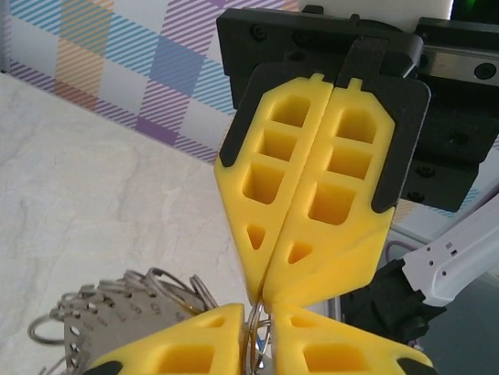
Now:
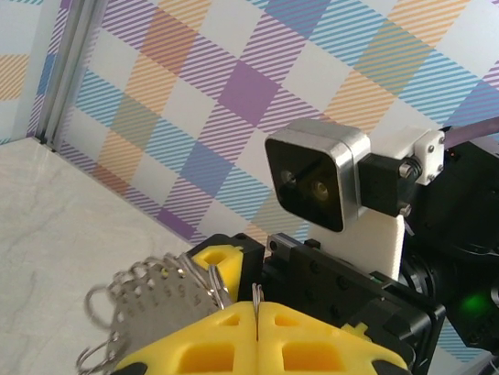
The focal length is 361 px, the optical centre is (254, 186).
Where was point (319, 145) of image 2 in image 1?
moved
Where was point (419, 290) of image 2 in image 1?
moved
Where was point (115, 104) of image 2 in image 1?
[57, 4]
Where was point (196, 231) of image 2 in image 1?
[179, 135]
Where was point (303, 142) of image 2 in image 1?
moved
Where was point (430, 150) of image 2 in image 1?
out of view
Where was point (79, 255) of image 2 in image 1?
[63, 176]
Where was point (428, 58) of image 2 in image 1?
out of view
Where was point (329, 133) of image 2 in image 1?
moved
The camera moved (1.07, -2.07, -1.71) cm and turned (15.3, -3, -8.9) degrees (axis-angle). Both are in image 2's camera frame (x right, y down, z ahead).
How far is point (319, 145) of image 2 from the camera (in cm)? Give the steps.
In image 1: it moved, so can't triangulate
Depth by eye ≈ 14.1 cm
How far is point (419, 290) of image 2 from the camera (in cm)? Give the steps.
In image 1: it moved, so can't triangulate
Depth by eye ≈ 19.8 cm
